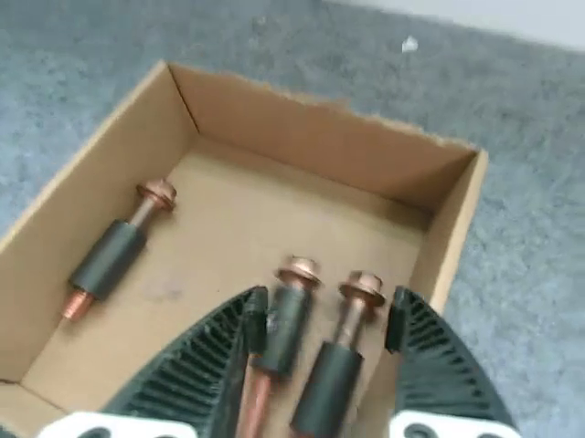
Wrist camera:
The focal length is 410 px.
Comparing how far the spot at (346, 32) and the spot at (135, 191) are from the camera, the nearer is the spot at (135, 191).
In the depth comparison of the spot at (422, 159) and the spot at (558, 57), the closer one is the spot at (422, 159).
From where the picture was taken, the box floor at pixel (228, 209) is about 21 centimeters away.
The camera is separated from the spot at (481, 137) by 22 centimeters.
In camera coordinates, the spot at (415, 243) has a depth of 19 centimeters.
